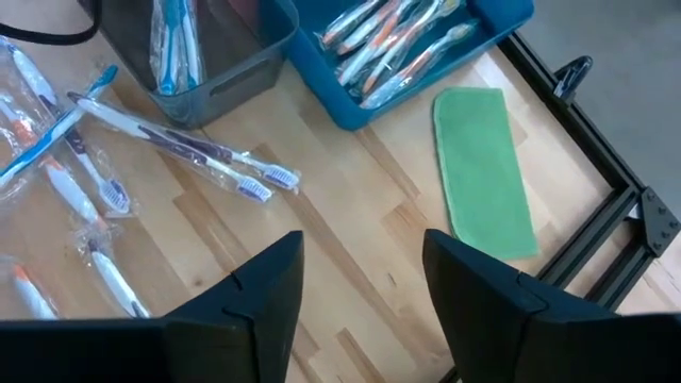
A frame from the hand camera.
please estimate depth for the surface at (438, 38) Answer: 40.4 cm
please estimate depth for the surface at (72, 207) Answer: 28.3 cm
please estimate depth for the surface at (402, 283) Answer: 33.3 cm
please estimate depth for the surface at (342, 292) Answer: 31.9 cm
